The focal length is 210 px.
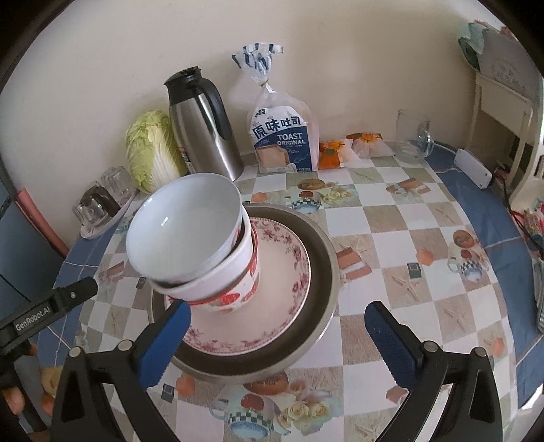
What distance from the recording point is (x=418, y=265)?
0.25 meters

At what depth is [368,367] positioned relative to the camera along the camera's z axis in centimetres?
18.6

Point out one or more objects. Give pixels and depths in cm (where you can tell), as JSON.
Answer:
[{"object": "glass bowl", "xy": [414, 143]}, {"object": "pink floral plate", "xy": [289, 282], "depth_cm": 23.3}, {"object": "white box", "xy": [472, 168]}, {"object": "metal plate", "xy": [323, 252], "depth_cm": 22.4}, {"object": "red-patterned bowl", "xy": [234, 289], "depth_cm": 17.3}, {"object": "white bowl", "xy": [183, 231], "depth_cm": 17.9}]

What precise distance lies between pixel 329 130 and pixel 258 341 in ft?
1.70

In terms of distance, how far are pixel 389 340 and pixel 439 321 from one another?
0.20 m

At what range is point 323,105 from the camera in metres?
0.44

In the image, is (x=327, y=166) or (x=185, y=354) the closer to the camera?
(x=185, y=354)

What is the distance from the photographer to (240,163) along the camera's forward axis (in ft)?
1.53

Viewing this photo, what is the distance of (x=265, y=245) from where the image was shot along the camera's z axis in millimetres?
275

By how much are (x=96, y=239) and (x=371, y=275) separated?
2.245 ft

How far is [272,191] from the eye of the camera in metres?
0.40

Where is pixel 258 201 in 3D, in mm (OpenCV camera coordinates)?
(-33, -73, 392)

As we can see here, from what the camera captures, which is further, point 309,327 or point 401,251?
point 401,251

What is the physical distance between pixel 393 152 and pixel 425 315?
372 millimetres

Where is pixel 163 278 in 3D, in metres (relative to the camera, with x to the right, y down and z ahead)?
(-0.081, 0.028, 0.133)

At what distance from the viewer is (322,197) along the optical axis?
0.37m

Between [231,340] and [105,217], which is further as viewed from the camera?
[105,217]

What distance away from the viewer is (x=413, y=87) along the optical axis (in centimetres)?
34.7
